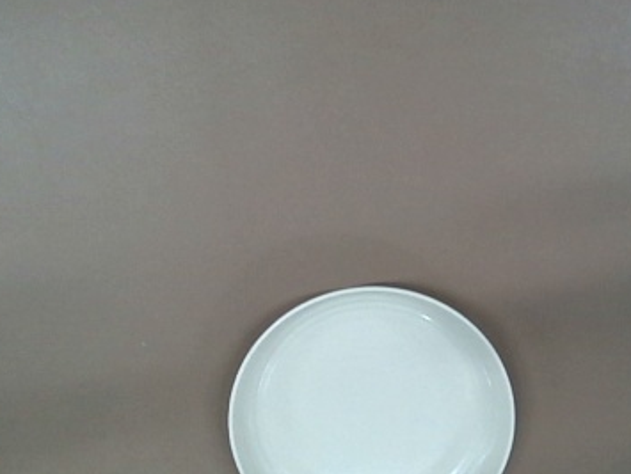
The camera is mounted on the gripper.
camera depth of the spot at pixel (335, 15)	45.4 cm.
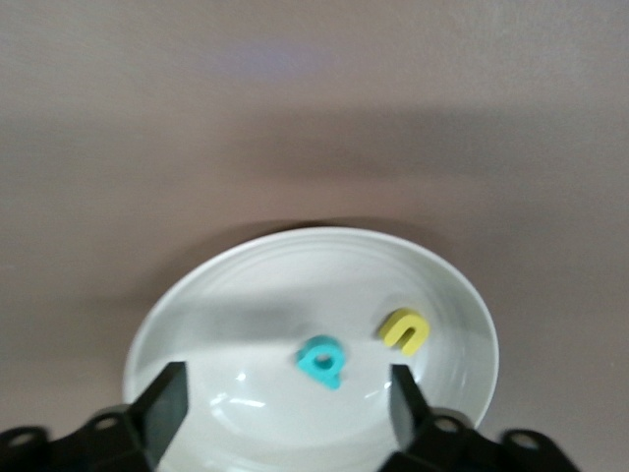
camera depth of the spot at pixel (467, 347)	21.9 cm.
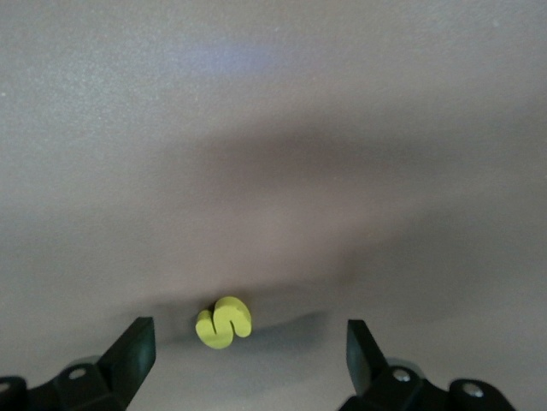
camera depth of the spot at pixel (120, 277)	15.1 cm.
